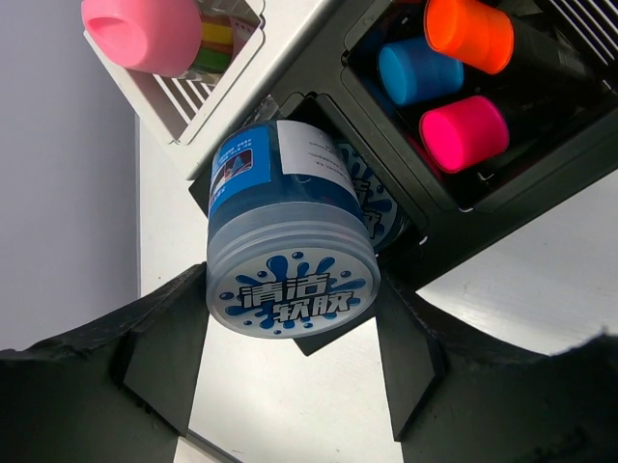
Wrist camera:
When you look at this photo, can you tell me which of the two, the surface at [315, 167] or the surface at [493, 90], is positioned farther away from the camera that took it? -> The surface at [493, 90]
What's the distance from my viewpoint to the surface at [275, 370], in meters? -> 0.376 metres
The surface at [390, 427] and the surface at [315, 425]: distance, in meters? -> 0.079 metres
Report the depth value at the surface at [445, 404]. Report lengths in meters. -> 0.072 metres
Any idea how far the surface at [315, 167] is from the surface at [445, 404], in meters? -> 0.087 metres
